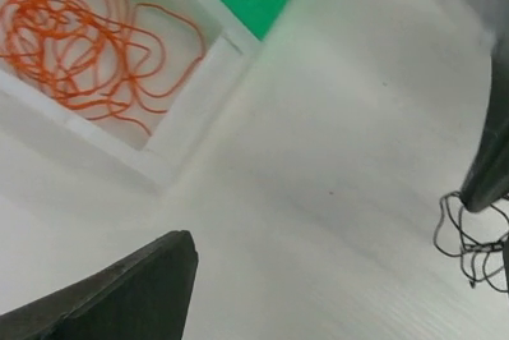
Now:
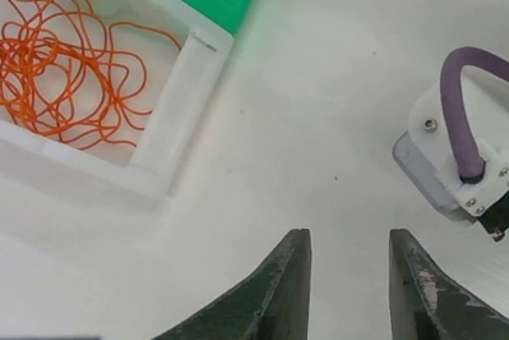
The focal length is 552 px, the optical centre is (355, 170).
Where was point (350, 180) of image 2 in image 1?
[344, 197]
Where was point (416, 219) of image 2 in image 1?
[398, 243]
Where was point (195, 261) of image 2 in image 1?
hidden
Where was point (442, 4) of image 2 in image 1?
[452, 51]
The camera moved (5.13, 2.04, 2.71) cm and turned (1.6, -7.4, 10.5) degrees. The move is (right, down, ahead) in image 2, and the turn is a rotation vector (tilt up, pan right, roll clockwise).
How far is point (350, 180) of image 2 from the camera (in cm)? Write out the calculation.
In image 1: (344, 197)
Lens distortion: small
Without the rotation = (344, 197) rotated by (-1.6, 7.4, -10.5) degrees = (422, 208)
Disparity in x = 422 − 350 = 72 px
Pixels from centre = 422 − 355 = 67 px
Depth = (focal length × move right − pixels from centre × move ahead) / disparity = (552 × 5.13 − 67 × 2.71) / 72 = (2831.76 − 181.57) / 72 = 2650.19 / 72 = 36.8 cm
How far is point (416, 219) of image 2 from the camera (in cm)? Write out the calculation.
In image 1: (398, 243)
Lens distortion: small
Without the rotation = (398, 243) rotated by (-1.6, 7.4, -10.5) degrees = (485, 244)
Disparity in x = 485 − 416 = 69 px
Pixels from centre = 485 − 355 = 130 px
Depth = (focal length × move right − pixels from centre × move ahead) / disparity = (552 × 5.13 − 130 × 2.71) / 69 = (2831.76 − 352.3) / 69 = 2479.46 / 69 = 35.9 cm
